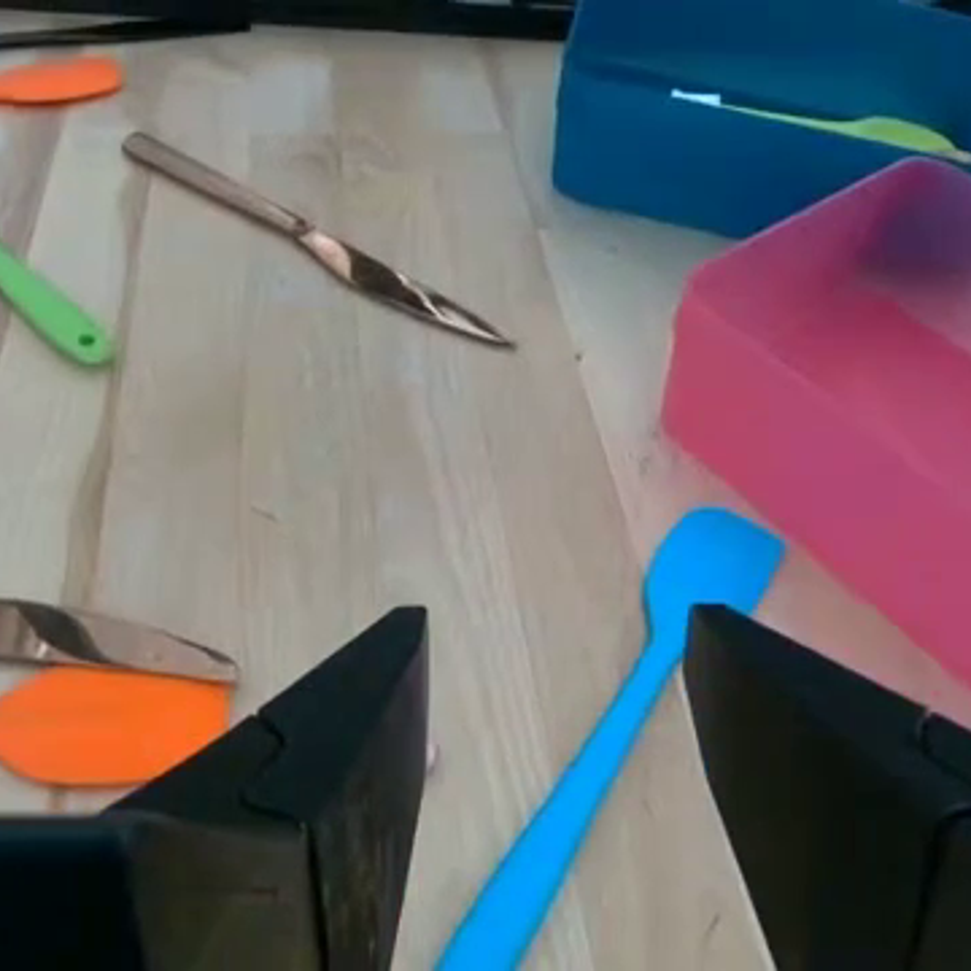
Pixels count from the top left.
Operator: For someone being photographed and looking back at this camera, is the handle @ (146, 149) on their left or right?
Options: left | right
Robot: right
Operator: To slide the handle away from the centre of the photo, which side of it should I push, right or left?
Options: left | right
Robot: right
